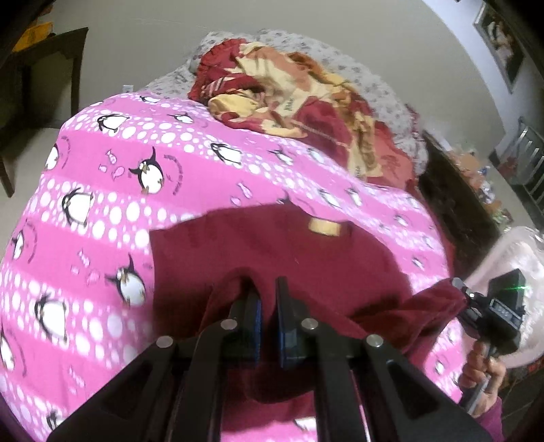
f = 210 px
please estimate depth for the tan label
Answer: Roughly 291 mm
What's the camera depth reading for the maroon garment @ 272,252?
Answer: Roughly 265 mm
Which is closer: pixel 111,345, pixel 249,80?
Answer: Pixel 111,345
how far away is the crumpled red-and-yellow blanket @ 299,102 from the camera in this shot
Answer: Roughly 591 mm
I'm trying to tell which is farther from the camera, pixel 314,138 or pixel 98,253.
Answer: Pixel 314,138
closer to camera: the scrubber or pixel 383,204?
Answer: I can't tell, because I don't see any scrubber.
